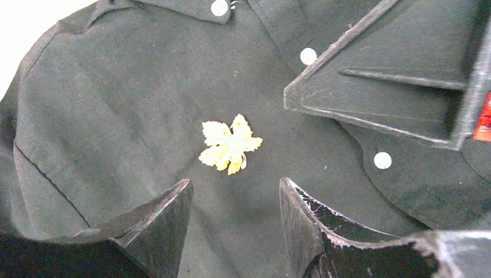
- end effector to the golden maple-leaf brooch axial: 3 cm.
